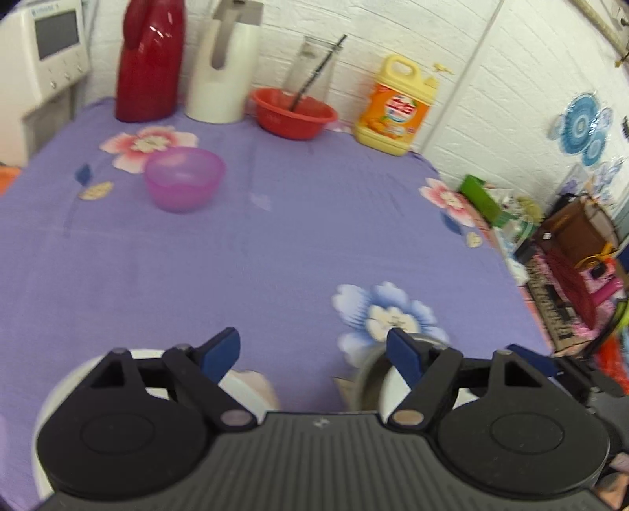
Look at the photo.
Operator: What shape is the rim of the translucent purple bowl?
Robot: The rim of the purple bowl is round.
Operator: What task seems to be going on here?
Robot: Handling dishes on a table
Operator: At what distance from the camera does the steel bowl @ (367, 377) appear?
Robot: ~0.209 meters
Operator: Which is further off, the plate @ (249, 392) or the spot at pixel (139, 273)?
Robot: the spot at pixel (139, 273)
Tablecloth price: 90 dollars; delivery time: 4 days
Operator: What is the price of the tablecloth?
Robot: 90 dollars
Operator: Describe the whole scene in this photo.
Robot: A table with a purple floral cloth stands by a white brick wall, holding a red and a white pitcher-like container, a purple bowl, a red bowl, a glass jar and a yellow jug. A black gripper is in the foreground, partly covering some round dishes. Bags and other items are piled up on the right, below blue decorations on the wall.
